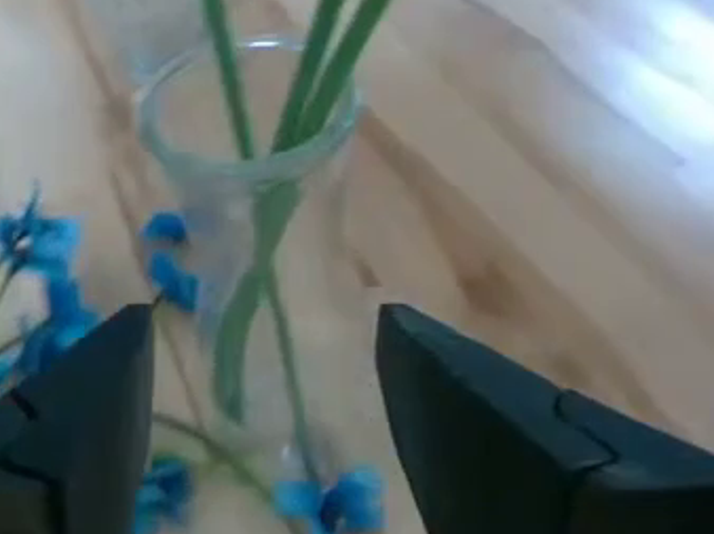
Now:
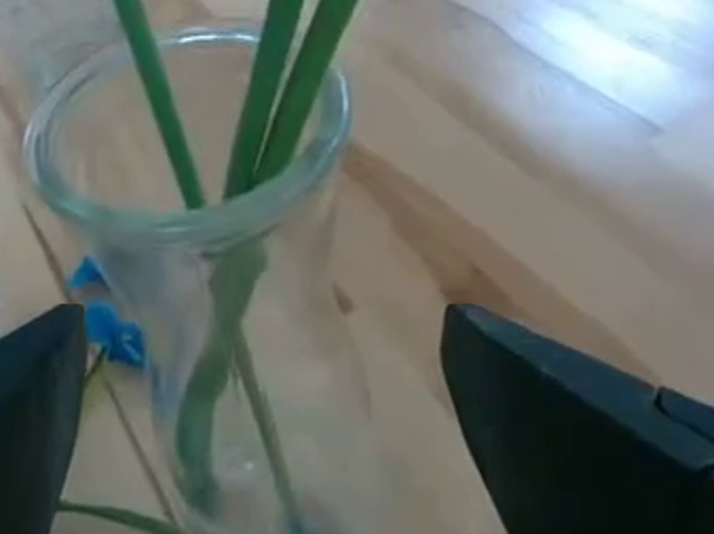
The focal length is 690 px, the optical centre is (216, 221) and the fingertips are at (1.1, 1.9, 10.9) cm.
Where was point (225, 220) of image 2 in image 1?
[269, 168]
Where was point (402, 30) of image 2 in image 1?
[461, 47]
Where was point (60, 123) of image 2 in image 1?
[158, 96]
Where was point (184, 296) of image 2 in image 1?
[234, 225]
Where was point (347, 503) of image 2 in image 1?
[346, 424]
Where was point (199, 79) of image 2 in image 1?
[263, 73]
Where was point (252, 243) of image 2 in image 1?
[287, 187]
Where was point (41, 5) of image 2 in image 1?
out of view
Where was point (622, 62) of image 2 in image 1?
[661, 96]
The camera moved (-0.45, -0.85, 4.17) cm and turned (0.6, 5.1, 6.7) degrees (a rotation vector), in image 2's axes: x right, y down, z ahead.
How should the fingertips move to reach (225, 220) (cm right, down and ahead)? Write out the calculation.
In image 1: (269, 168)
Lens distortion: small
Without the rotation = (269, 168) rotated by (-0.6, -5.1, -6.7) degrees = (202, 173)
Shift in y = 173 - 220 = -47 px
Pixels from centre = 173 - 221 = -48 px
Depth = (focal length * move down - pixels from centre * move ahead) / shift = (690 * (-0.85) - (-48) * 4.17) / (-47) = (-586.5 - (-200.16)) / (-47) = -386.34 / (-47) = 8.2 cm
Right of the camera = (x - centre x) * depth / focal length = (225 - 216) * 8.2 / 690 = 0.1 cm
Down from the camera = (y - centre y) * depth / focal length = (220 - 221) * 8.2 / 690 = 0.0 cm
From the fingertips = (right, down, depth) - fingertips = (0.1, 0.0, 8.2) - (1.1, 1.9, 10.9) = (-1.0, -1.9, -2.7) cm
Would the fingertips close on that exact spot? no
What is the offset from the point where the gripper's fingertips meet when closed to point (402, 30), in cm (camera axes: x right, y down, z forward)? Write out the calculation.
In image 1: (461, 47)
Lens distortion: small
Without the rotation = (461, 47) rotated by (-0.6, -5.1, -6.7) degrees = (373, 36)
Shift in x = 373 - 402 = -29 px
Pixels from centre = 373 - 216 = 157 px
Depth = (focal length * move right - pixels from centre * move ahead) / shift = (690 * (-0.45) - 157 * 4.17) / (-29) = (-310.5 - 654.69) / (-29) = -965.19 / (-29) = 33.3 cm
Right of the camera = (x - centre x) * depth / focal length = (402 - 216) * 33.3 / 690 = 9.0 cm
Down from the camera = (y - centre y) * depth / focal length = (30 - 221) * 33.3 / 690 = -9.2 cm
From the fingertips = (right, down, depth) - fingertips = (9.0, -9.2, 33.3) - (1.1, 1.9, 10.9) = (7.9, -11.1, 22.4) cm
Would the fingertips close on that exact spot? no
